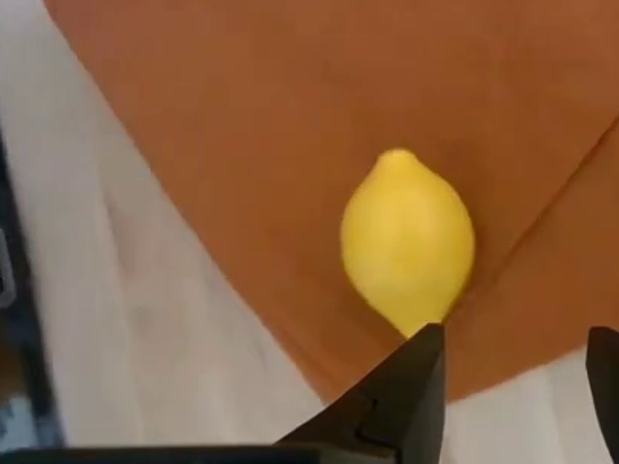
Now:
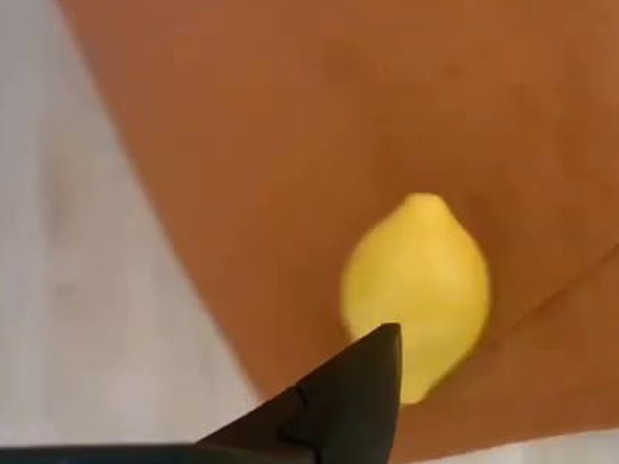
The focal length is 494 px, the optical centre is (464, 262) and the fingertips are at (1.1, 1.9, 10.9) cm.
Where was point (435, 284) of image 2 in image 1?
[420, 231]
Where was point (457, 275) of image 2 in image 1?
[437, 218]
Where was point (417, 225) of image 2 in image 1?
[391, 179]
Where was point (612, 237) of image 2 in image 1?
[576, 155]
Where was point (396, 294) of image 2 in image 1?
[388, 247]
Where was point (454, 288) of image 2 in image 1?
[438, 231]
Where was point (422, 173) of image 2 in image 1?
[392, 134]
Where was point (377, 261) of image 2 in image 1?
[363, 221]
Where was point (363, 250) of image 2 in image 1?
[351, 214]
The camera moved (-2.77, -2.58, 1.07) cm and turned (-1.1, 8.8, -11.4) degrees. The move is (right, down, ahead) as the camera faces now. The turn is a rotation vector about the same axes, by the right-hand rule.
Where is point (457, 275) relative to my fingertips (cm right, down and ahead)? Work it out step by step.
Match in image 1: (437, 218)
Lens distortion: small
Without the rotation = (437, 218) rotated by (1.1, -8.8, 11.4) degrees = (371, 195)
Disparity in x = 371 − 457 = -86 px
Pixels from centre = 371 − 464 = -93 px
Depth = (focal length × move right − pixels from centre × move ahead) ÷ disparity = (494 × (-2.77) − (-93) × 1.07) ÷ (-86) = (-1368.38 − (-99.51)) ÷ (-86) = -1268.87 ÷ (-86) = 14.8 cm
Right of the camera = (x − centre x) × depth ÷ focal length = (457 − 464) × 14.8 ÷ 494 = -0.2 cm
Down from the camera = (y − centre y) × depth ÷ focal length = (275 − 262) × 14.8 ÷ 494 = 0.4 cm
From the fingertips = (right, down, depth) − fingertips = (-0.2, 0.4, 14.8) − (1.1, 1.9, 10.9) = (-1.3, -1.5, 3.9) cm
Between the fingers? no
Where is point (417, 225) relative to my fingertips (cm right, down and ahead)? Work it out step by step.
Match in image 1: (391, 179)
Lens distortion: small
Without the rotation = (391, 179) rotated by (1.1, -8.8, 11.4) degrees = (331, 145)
Disparity in x = 331 − 417 = -86 px
Pixels from centre = 331 − 464 = -133 px
Depth = (focal length × move right − pixels from centre × move ahead) ÷ disparity = (494 × (-2.77) − (-133) × 1.07) ÷ (-86) = (-1368.38 − (-142.31)) ÷ (-86) = -1226.07 ÷ (-86) = 14.3 cm
Right of the camera = (x − centre x) × depth ÷ focal length = (417 − 464) × 14.3 ÷ 494 = -1.4 cm
Down from the camera = (y − centre y) × depth ÷ focal length = (225 − 262) × 14.3 ÷ 494 = -1.1 cm
From the fingertips = (right, down, depth) − fingertips = (-1.4, -1.1, 14.3) − (1.1, 1.9, 10.9) = (-2.5, -3.0, 3.4) cm
Between the fingers? no
